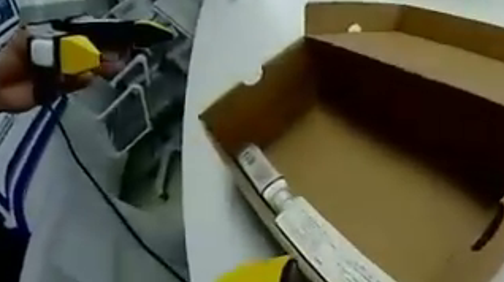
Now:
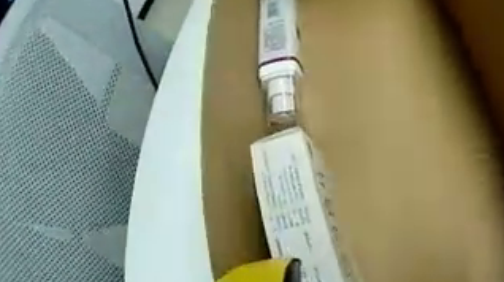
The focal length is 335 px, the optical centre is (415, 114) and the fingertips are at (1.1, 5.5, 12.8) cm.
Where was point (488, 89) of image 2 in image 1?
[413, 143]
